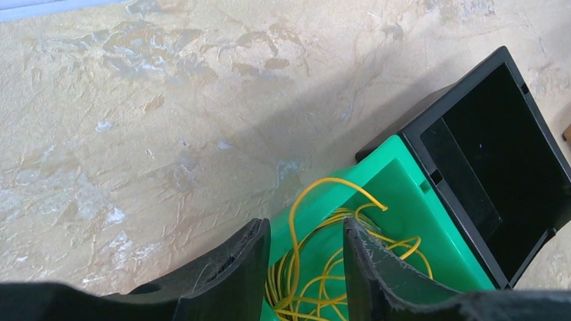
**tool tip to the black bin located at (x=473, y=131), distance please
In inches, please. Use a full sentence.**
The gap from the gripper tips to the black bin located at (x=473, y=131) is around 8.1 in.

